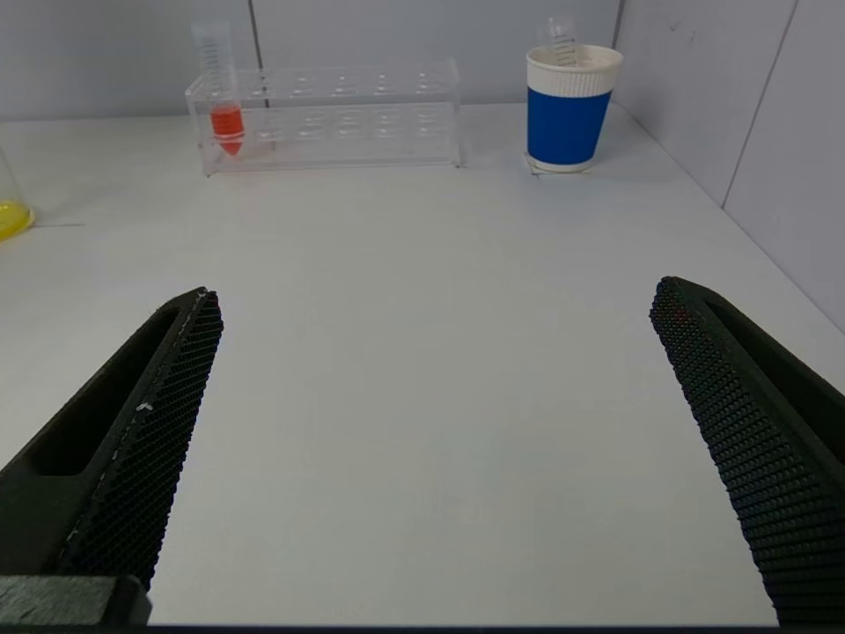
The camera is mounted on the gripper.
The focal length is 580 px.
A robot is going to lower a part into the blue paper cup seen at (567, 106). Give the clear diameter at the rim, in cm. 6.8 cm
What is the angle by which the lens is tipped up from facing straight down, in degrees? 52°
